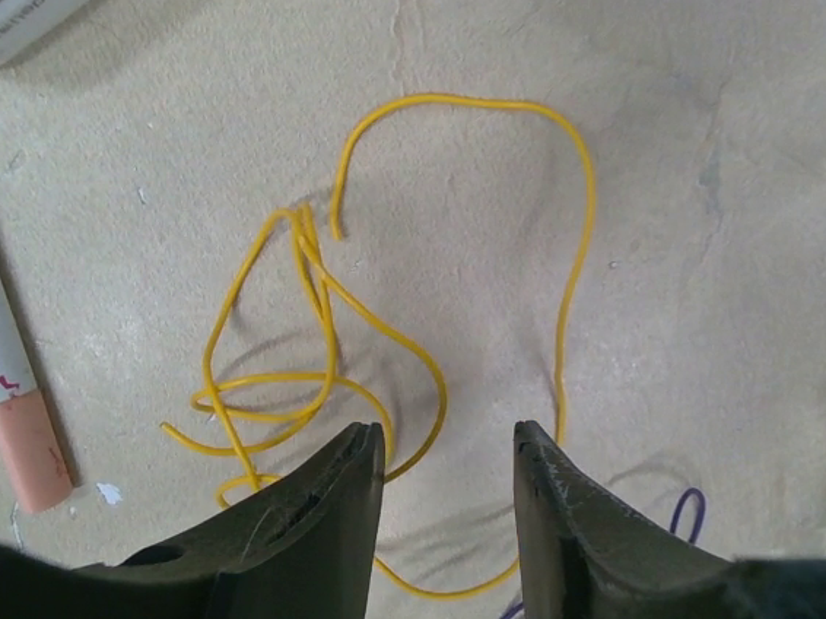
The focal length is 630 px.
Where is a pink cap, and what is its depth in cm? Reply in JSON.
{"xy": [16, 419], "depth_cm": 15.4}
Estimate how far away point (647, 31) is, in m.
0.17
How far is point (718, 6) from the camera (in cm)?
16.8
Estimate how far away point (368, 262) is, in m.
0.17
